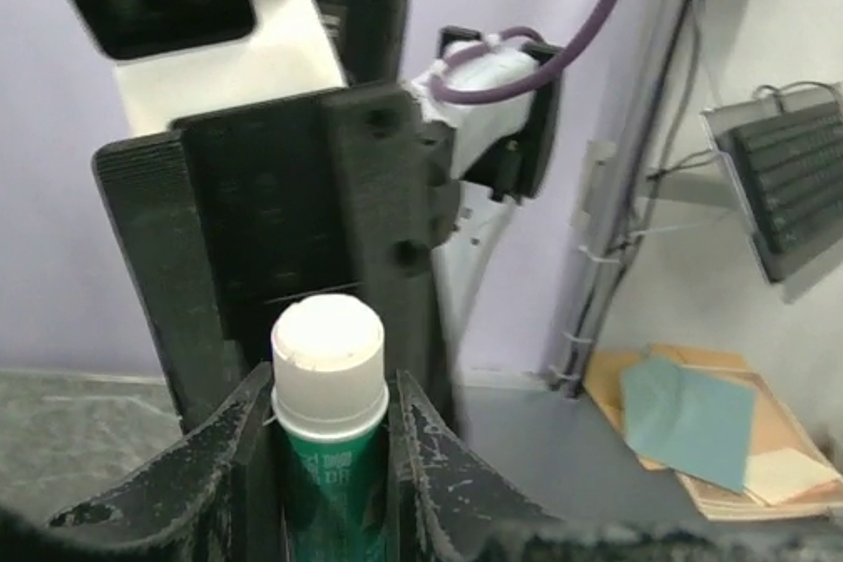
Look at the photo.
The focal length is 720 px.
Prompt: What's the distance to the small white cap at (328, 333) from the camera position? In mm, please. Just the number.
Response: 110

Prompt: Any idea how wide the small white cap at (328, 333) is? In mm, please. Just the number.
Response: 17

